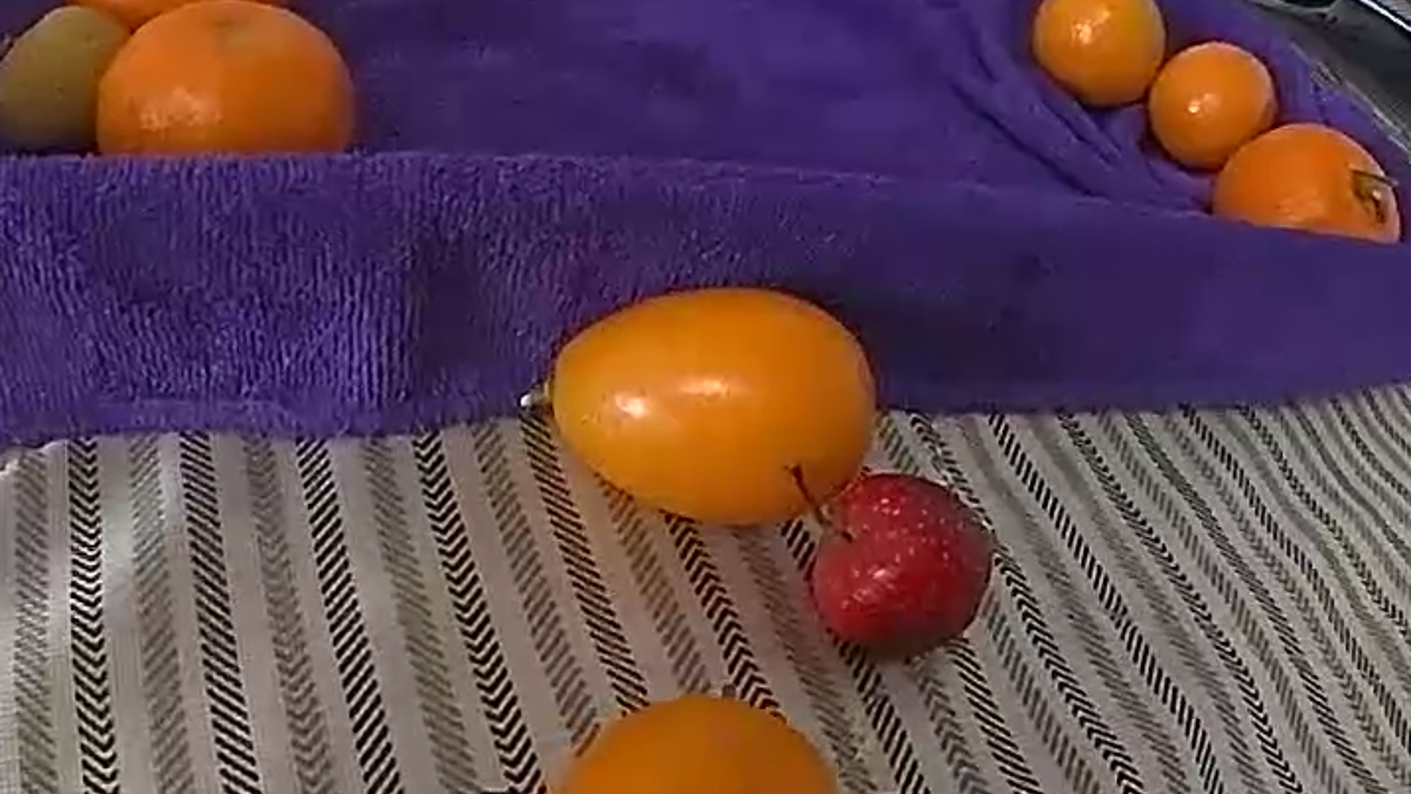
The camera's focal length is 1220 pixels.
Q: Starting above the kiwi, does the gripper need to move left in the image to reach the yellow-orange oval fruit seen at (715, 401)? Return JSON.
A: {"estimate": "no"}
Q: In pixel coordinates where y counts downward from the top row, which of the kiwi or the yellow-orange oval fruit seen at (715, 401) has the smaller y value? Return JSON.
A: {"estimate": "the kiwi"}
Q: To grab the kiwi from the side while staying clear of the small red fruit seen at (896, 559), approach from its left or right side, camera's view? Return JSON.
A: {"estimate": "left"}
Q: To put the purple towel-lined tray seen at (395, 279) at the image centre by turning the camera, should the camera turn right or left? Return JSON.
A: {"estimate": "left"}
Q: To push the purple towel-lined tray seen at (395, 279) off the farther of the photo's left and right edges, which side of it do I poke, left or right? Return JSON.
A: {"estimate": "left"}
